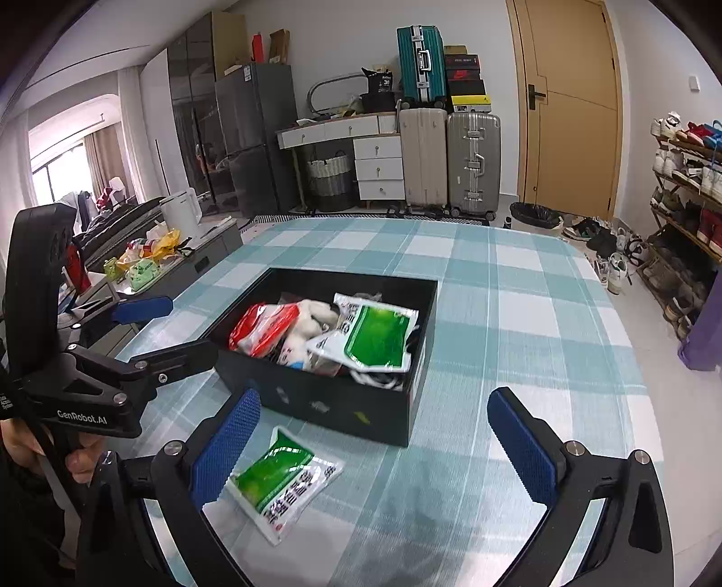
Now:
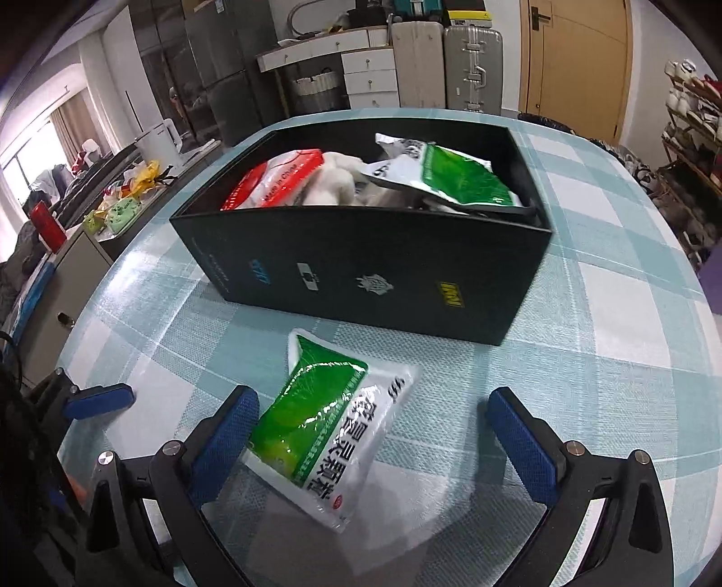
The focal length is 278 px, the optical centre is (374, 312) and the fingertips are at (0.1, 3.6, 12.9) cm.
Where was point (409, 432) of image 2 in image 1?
[335, 495]
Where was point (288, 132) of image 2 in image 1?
[281, 271]
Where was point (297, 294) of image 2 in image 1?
[277, 402]
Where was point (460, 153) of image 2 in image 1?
[393, 308]
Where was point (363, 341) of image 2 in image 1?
[317, 436]
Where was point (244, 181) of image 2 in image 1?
[246, 317]
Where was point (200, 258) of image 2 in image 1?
[216, 367]
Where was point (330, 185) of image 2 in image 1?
[302, 332]
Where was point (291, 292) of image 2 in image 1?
[274, 400]
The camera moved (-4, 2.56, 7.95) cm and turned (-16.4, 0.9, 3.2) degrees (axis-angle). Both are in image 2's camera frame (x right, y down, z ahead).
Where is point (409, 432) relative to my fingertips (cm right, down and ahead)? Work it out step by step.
In image 1: (335, 495)
Lens distortion: too large to triangulate
Depth by eye ≈ 11.4 cm
Right of the camera ≈ 1.5 cm
Down from the camera ≈ 5.3 cm
Offset = (right, down, depth) − fingertips = (1.5, 5.3, 11.4) − (0.1, 3.6, 12.9) = (1.4, 1.7, -1.5) cm
Between the fingers? maybe
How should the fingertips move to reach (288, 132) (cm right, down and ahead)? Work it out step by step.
In image 1: (281, 271)
Lens distortion: too large to triangulate
Depth by eye ≈ 17.4 cm
Right of the camera ≈ -6.7 cm
Down from the camera ≈ -13.9 cm
Offset = (right, down, depth) − fingertips = (-6.7, -13.9, 17.4) − (0.1, 3.6, 12.9) = (-6.8, -17.5, 4.5) cm
Between the fingers? no
